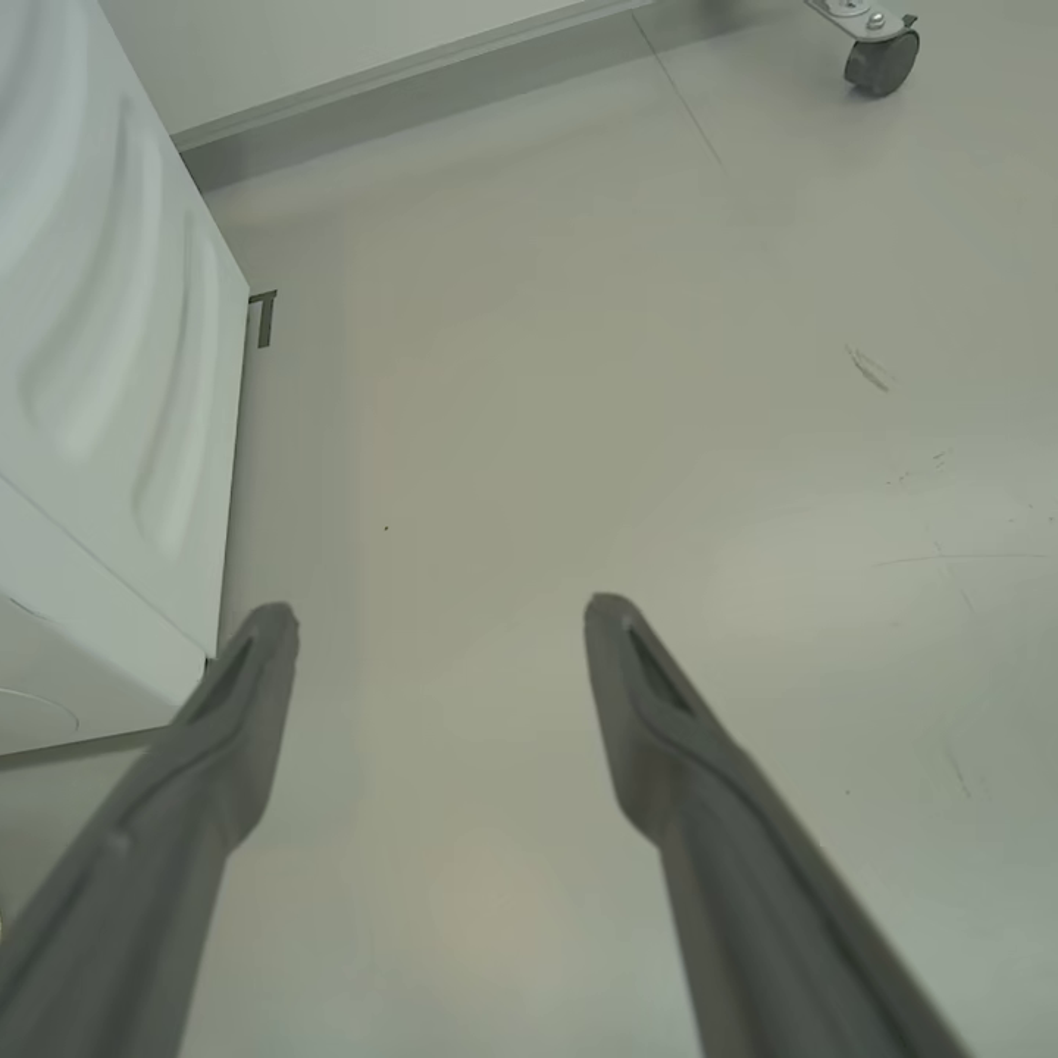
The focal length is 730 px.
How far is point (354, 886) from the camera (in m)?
0.387
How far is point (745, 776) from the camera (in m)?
0.078
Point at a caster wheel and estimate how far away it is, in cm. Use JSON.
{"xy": [877, 68], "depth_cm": 63.4}
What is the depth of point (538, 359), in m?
0.577
